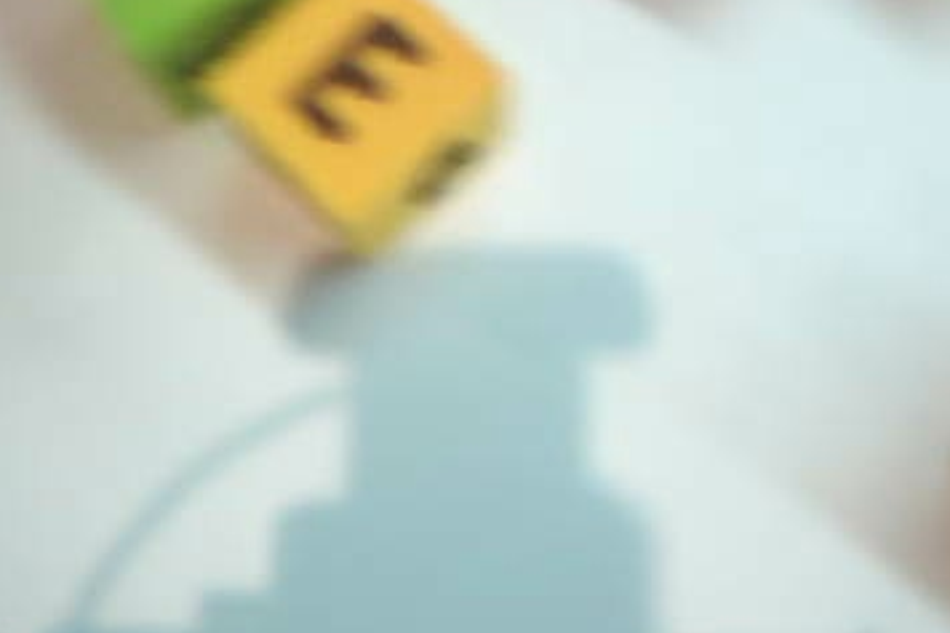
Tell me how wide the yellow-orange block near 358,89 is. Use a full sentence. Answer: The real-world width of the yellow-orange block near 358,89 is close to 0.06 m.
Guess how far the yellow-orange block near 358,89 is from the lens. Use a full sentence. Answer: The distance from the camera to the yellow-orange block near 358,89 comes out to 0.27 m.
